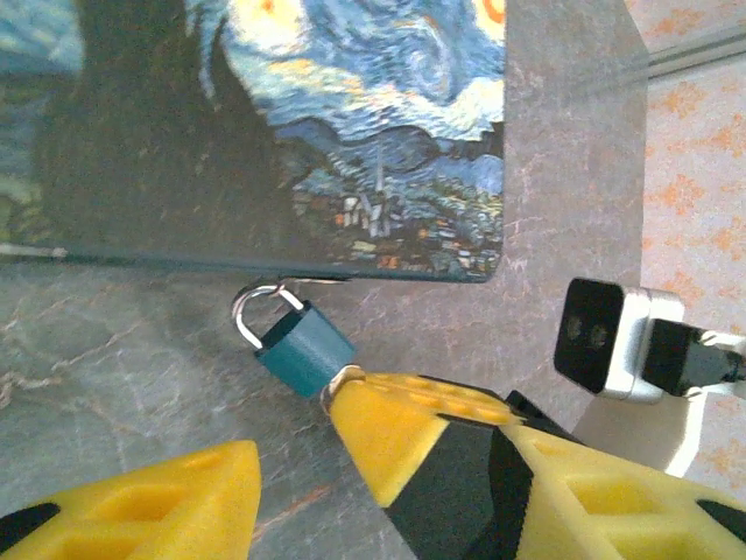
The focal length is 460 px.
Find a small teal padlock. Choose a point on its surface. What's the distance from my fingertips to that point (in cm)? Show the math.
Where the fingertips would meet: pixel (373, 450), depth: about 9.4 cm
Small teal padlock: pixel (304, 350), depth: about 14.6 cm
Ahead = object depth - fingertip depth = 14.6 - 9.4 = 5.2 cm
Right of the fingertips: about -2.1 cm
Down from the fingertips: about -1.3 cm
Distance = sqrt(ahead^2 + right^2 + down^2) = sqrt(5.2^2 + (-2.1)^2 + (-1.3)^2) = 5.8 cm
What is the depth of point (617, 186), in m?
0.535
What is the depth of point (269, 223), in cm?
10.4
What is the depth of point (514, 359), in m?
0.349
